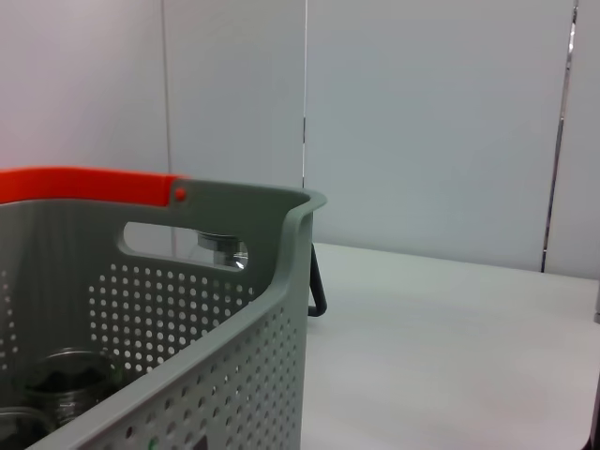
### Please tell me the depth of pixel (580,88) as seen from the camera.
767 mm

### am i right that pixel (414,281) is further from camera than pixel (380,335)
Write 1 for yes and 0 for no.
1

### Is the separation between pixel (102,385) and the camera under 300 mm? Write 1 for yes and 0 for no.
0

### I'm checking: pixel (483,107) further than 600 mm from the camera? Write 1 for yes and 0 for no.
1

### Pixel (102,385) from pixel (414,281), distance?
462 mm

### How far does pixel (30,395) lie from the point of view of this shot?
407 mm

